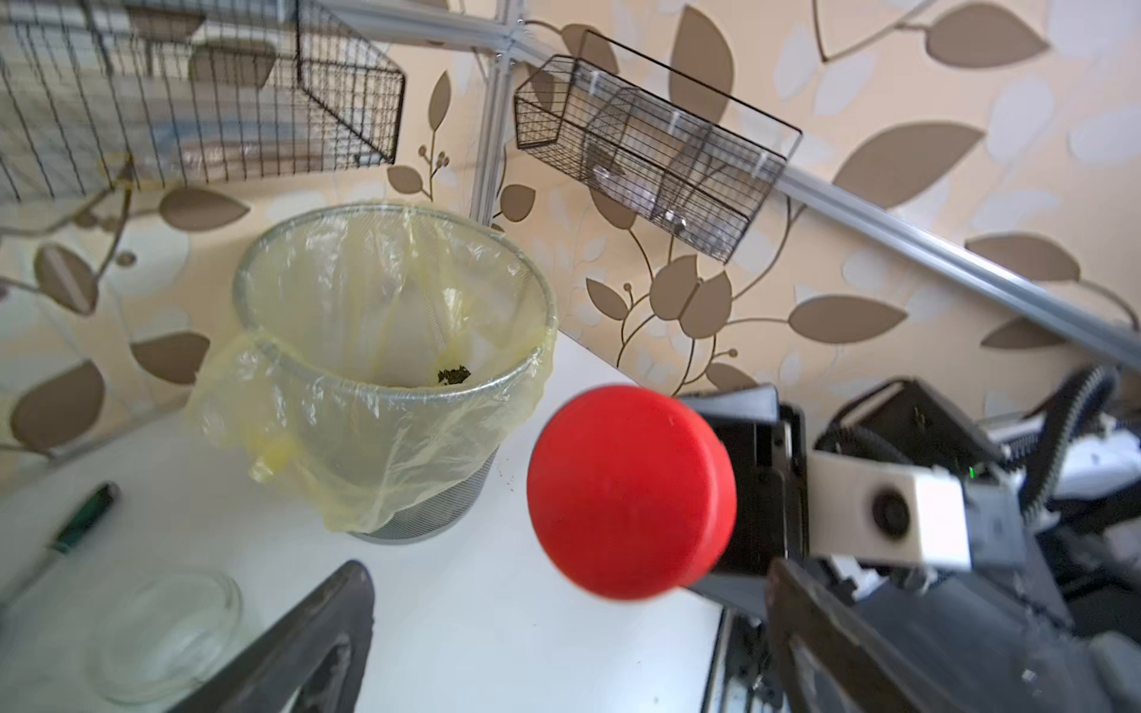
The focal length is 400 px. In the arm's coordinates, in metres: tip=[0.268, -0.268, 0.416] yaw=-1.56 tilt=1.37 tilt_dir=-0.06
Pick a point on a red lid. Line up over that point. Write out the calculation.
Red lid: pixel (632, 491)
Going straight down, the gripper lands: below the picture
Gap right in the picture ≈ 0.022 m
Gap up in the picture ≈ 0.031 m
Picture right, in the arm's axes = (cos(yaw), sin(yaw)) = (cos(-1.56), sin(-1.56)) = (0.011, -1.000)
Picture up, in the arm's axes = (-sin(yaw), cos(yaw)) = (1.000, 0.011)
Move = gap right × picture right + gap up × picture up = 0.022 × (0.011, -1.000) + 0.031 × (1.000, 0.011) = (0.031, -0.022) m
Target = tip + move = (0.268, -0.268) + (0.031, -0.022) = (0.299, -0.290) m
Distance to move = √(0.031² + (-0.022)²) = 0.038 m
Already lined up (within 0.02 m)? 0.038 ≥ 0.02, so no
